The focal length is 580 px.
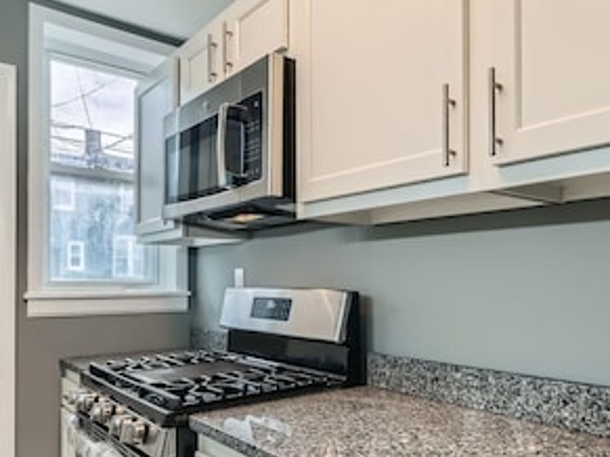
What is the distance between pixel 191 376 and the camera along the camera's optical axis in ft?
5.86

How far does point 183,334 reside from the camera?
2832mm

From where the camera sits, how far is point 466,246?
1.54 meters

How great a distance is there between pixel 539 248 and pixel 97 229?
205 centimetres

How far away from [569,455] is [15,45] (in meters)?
2.54

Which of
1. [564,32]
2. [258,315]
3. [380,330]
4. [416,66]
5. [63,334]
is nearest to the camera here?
[564,32]

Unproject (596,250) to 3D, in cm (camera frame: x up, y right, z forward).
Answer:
(-5, 65, 126)

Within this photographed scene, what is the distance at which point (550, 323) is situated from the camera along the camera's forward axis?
4.35ft

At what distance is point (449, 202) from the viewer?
4.61 feet

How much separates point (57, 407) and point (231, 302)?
925mm

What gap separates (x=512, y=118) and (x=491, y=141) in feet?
0.19

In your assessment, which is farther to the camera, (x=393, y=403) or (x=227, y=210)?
(x=227, y=210)

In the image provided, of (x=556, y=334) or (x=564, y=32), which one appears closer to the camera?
(x=564, y=32)

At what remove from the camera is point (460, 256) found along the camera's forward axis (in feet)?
5.10

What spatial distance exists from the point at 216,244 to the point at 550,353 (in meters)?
1.69

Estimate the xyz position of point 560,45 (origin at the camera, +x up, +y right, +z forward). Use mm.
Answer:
(310, 441, 1005)

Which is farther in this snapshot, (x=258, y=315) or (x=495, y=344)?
(x=258, y=315)

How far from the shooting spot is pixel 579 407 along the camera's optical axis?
1221 mm

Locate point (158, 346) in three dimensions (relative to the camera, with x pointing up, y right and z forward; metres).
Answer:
(-0.58, -0.70, 2.75)

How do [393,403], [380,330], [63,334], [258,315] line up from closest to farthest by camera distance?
[393,403], [380,330], [258,315], [63,334]

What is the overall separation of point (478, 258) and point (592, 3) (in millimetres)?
705

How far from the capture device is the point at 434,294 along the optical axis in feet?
5.28

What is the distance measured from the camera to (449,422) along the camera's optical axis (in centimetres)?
130
